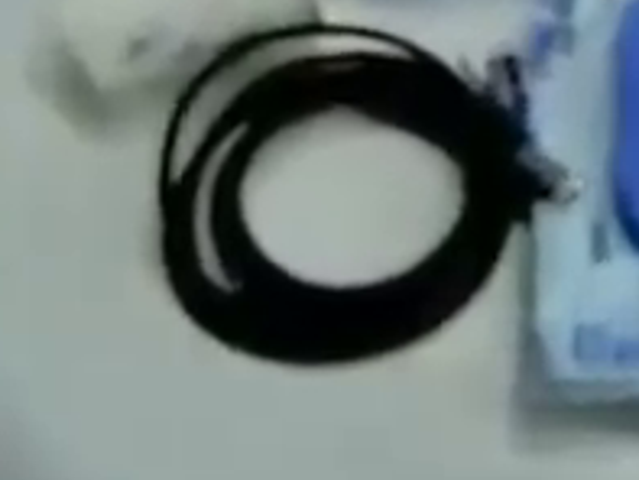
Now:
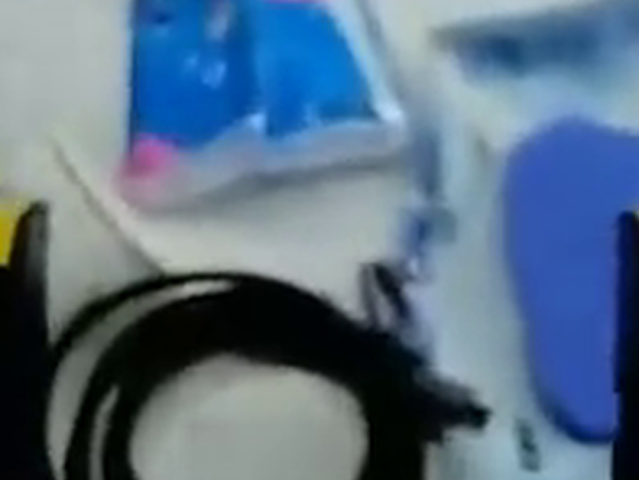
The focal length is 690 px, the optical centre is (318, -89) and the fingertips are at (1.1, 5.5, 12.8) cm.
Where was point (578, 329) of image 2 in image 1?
out of view
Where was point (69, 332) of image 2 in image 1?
[221, 55]
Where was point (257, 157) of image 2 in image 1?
out of view
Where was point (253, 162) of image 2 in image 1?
out of view
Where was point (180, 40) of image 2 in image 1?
out of view
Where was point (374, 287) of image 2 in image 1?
[499, 72]
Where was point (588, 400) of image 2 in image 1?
out of view
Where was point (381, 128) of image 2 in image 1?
out of view
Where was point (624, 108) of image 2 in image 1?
out of view
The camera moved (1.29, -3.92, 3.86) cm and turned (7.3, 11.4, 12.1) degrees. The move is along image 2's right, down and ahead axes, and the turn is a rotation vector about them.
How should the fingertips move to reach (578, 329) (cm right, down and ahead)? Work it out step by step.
In image 1: out of view, so can't triangulate
Estimated depth ≈ 15.7 cm
Right of the camera ≈ 7.3 cm
Down from the camera ≈ 11.7 cm
Offset = (right, down, depth) − fingertips = (7.3, 11.7, 15.7) − (1.1, 5.5, 12.8) = (6.2, 6.2, 2.9) cm
Between the fingers? no
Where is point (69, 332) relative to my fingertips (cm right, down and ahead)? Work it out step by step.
In image 1: (221, 55)
Lens distortion: too large to triangulate
Estimated depth ≈ 16.4 cm
Right of the camera ≈ -7.3 cm
Down from the camera ≈ 12.3 cm
Offset = (right, down, depth) − fingertips = (-7.3, 12.3, 16.4) − (1.1, 5.5, 12.8) = (-8.4, 6.8, 3.6) cm
Between the fingers? no
